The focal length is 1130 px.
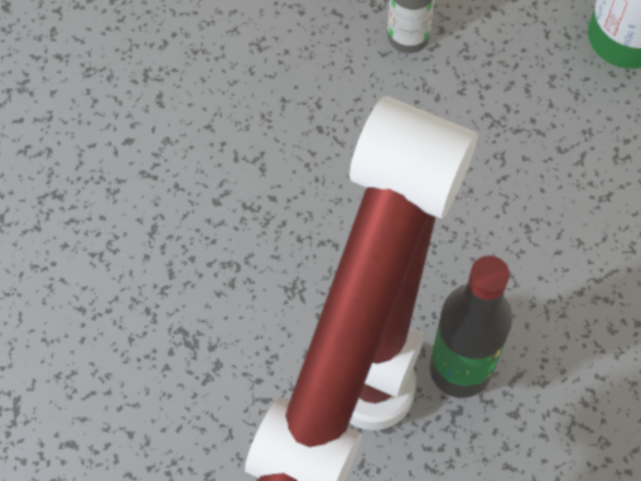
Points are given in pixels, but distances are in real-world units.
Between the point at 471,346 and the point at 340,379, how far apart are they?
0.205 meters

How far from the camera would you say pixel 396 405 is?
1.013m

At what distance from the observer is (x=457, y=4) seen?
1234 mm

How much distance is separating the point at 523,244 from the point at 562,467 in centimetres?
22.6

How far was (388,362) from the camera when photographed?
91.8cm

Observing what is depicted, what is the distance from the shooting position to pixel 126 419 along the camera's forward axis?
1.049 metres

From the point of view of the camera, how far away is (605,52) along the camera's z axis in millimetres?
1191

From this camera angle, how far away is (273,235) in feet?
3.685

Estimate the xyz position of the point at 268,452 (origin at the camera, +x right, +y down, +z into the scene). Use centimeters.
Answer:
(-3.5, 14.4, 77.3)

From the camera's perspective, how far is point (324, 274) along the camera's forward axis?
3.625 feet

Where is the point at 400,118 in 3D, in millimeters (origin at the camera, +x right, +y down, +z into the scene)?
(49, -75, 693)

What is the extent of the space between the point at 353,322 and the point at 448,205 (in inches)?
3.87

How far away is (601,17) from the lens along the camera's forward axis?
1163 mm

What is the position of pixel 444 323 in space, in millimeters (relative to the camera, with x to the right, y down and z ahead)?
(103, 69, 931)

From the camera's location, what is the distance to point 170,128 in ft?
3.855
